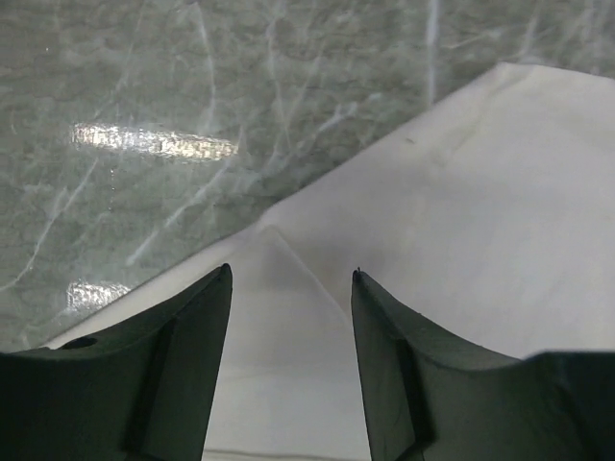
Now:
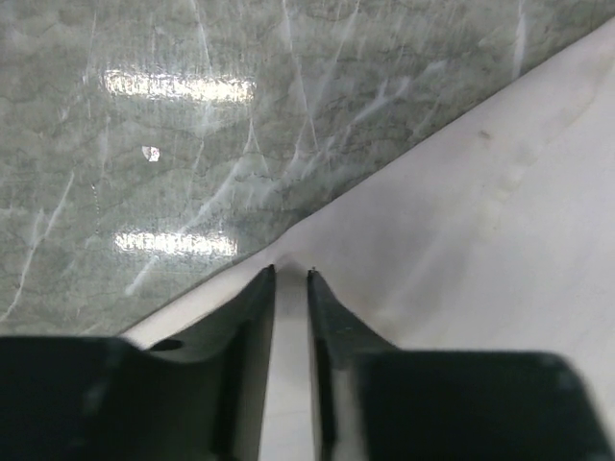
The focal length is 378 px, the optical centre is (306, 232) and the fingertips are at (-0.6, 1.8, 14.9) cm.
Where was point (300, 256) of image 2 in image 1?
[276, 233]
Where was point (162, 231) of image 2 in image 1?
[164, 210]
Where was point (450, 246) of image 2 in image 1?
[389, 227]
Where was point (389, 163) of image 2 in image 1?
[343, 163]
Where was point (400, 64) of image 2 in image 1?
[350, 93]
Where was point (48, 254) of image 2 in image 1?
[64, 226]
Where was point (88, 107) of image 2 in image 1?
[117, 108]
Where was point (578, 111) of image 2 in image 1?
[471, 131]
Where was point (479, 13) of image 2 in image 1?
[403, 63]
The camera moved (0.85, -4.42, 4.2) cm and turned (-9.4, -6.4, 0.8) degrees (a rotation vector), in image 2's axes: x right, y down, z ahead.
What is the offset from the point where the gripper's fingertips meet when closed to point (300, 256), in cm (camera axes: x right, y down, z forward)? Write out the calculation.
In image 1: (276, 233)
Lens distortion: small
With the camera's turn undone = (276, 233) rotated by (9.4, 6.4, -0.8) degrees = (318, 171)
Shift in y = 171 − 256 = -85 px
Pixels from centre = 171 − 232 = -61 px
Depth = (focal length × move down − pixels from centre × move ahead) / shift = (378 × (-4.42) − (-61) × 4.2) / (-85) = (-1670.76 − (-256.2)) / (-85) = -1414.56 / (-85) = 16.6 cm
Right of the camera = (x − centre x) × depth / focal length = (300 − 306) × 16.6 / 378 = -0.3 cm
Down from the camera = (y − centre y) × depth / focal length = (256 − 232) × 16.6 / 378 = 1.1 cm
Offset = (right, down, depth) − fingertips = (-0.3, 1.1, 16.6) − (-0.6, 1.8, 14.9) = (0.3, -0.7, 1.7) cm
Would the fingertips close on that exact spot? no
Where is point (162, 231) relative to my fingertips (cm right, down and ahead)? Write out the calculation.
In image 1: (164, 210)
Lens distortion: small
With the camera's turn undone = (164, 210) rotated by (9.4, 6.4, -0.8) degrees = (207, 150)
Shift in y = 150 − 231 = -81 px
Pixels from centre = 150 − 232 = -82 px
Depth = (focal length × move down − pixels from centre × move ahead) / shift = (378 × (-4.42) − (-82) × 4.2) / (-81) = (-1670.76 − (-344.4)) / (-81) = -1326.36 / (-81) = 16.4 cm
Right of the camera = (x − centre x) × depth / focal length = (162 − 306) × 16.4 / 378 = -6.2 cm
Down from the camera = (y − centre y) × depth / focal length = (231 − 232) × 16.4 / 378 = 0.0 cm
Offset = (right, down, depth) − fingertips = (-6.2, 0.0, 16.4) − (-0.6, 1.8, 14.9) = (-5.6, -1.8, 1.5) cm
Would the fingertips close on that exact spot? no
